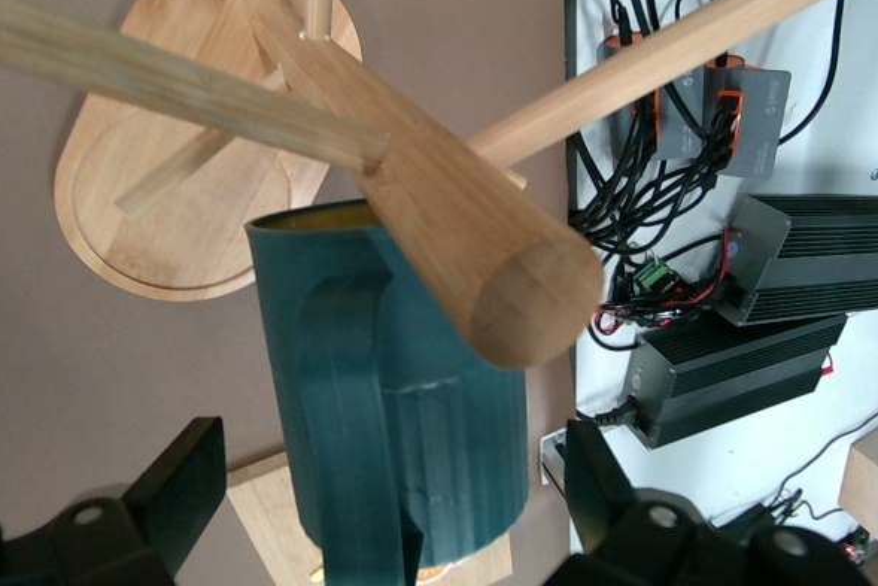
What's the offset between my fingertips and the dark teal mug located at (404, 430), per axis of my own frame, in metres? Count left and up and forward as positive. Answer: (-0.004, 0.018, -0.024)
